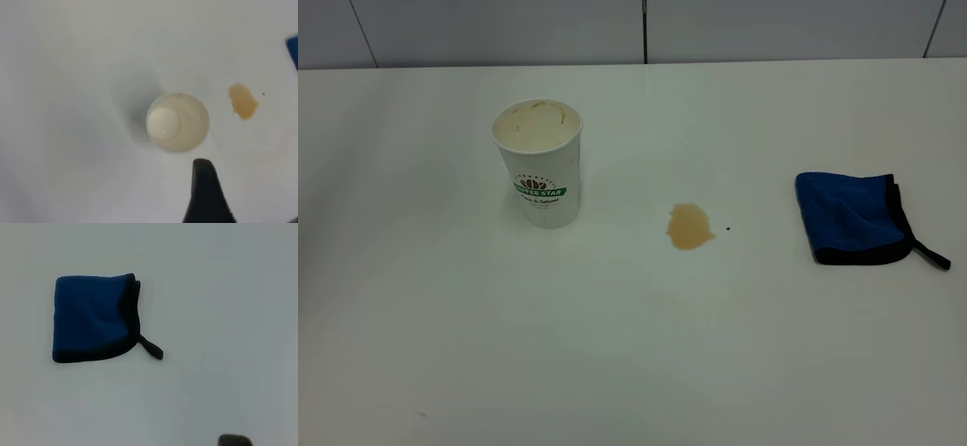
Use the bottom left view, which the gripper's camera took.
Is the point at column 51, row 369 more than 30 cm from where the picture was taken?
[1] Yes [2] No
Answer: 1
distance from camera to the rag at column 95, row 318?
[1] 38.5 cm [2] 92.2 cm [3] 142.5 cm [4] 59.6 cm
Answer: 4
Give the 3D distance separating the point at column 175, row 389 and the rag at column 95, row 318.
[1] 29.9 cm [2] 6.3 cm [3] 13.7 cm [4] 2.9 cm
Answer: 3
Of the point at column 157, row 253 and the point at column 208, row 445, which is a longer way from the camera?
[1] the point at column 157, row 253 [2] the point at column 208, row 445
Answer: 1
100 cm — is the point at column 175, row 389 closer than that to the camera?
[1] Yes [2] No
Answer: 1
